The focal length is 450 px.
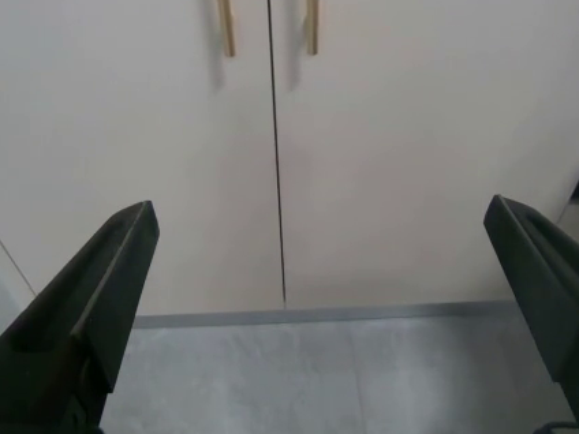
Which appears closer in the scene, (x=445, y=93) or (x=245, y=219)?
(x=445, y=93)

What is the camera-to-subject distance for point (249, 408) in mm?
728

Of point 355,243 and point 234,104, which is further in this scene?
point 355,243

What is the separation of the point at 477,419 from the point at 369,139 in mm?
511

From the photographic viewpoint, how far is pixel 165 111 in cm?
48.7

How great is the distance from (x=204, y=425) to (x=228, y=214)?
0.364 m

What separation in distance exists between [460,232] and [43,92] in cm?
55.6

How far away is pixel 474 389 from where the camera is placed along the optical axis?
2.459 feet

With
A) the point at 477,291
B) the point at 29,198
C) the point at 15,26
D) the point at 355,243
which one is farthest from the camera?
the point at 477,291

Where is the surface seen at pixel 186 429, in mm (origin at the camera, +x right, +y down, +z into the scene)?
(-168, 344, 706)

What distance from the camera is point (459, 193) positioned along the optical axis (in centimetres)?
59.3

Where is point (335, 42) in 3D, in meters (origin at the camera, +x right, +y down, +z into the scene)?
(0.045, -0.173, 0.448)

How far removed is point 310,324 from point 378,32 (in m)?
0.552

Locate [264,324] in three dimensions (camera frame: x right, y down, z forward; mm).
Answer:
(-49, 203, 837)

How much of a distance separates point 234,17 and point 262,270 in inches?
14.45

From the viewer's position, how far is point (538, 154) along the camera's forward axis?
558mm

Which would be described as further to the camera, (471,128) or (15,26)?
(471,128)

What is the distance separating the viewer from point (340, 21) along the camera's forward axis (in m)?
0.434

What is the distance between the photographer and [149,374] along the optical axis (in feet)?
2.531

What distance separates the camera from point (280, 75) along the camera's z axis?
46.9 centimetres

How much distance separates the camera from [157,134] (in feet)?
1.661

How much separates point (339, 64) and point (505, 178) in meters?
0.279

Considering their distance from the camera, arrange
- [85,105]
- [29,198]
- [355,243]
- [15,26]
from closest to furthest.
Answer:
1. [15,26]
2. [85,105]
3. [29,198]
4. [355,243]
